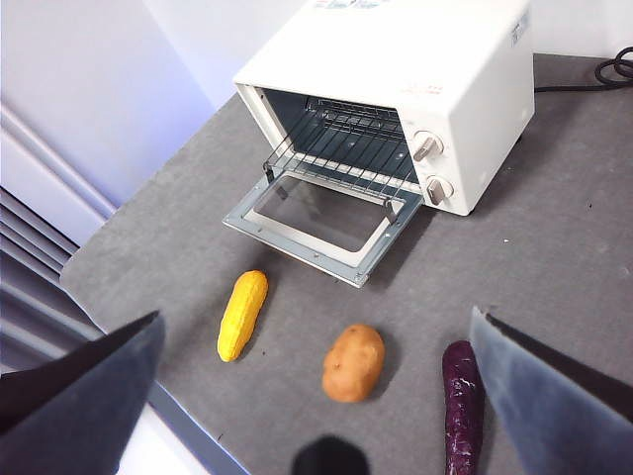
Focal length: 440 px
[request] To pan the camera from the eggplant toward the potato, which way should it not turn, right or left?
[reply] right
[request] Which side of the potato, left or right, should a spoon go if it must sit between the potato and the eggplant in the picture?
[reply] right
